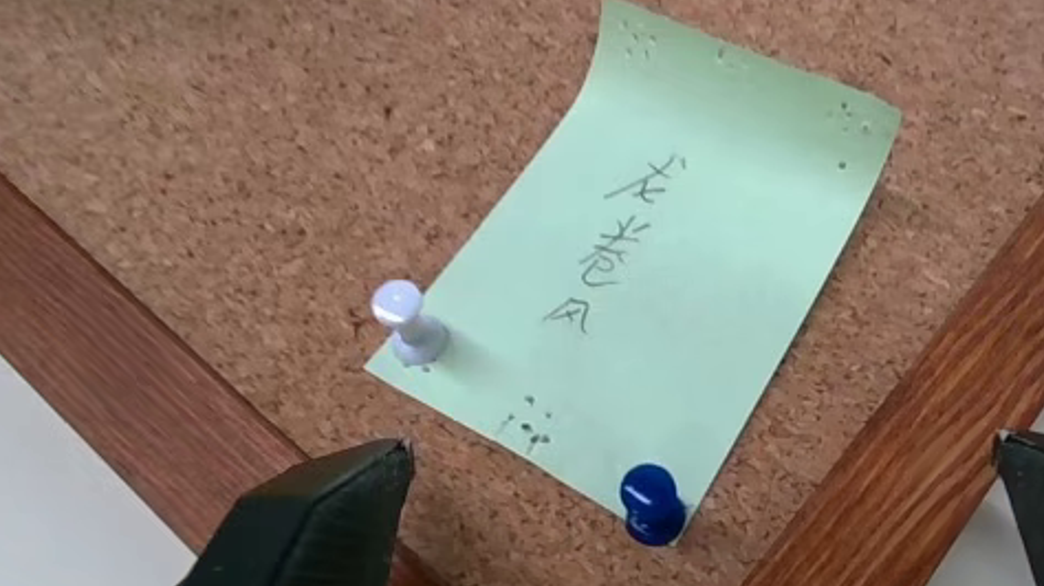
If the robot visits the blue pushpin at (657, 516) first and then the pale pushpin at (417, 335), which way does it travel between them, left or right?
left
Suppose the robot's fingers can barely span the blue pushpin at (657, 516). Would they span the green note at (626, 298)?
no
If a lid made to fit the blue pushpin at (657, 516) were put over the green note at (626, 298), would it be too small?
yes
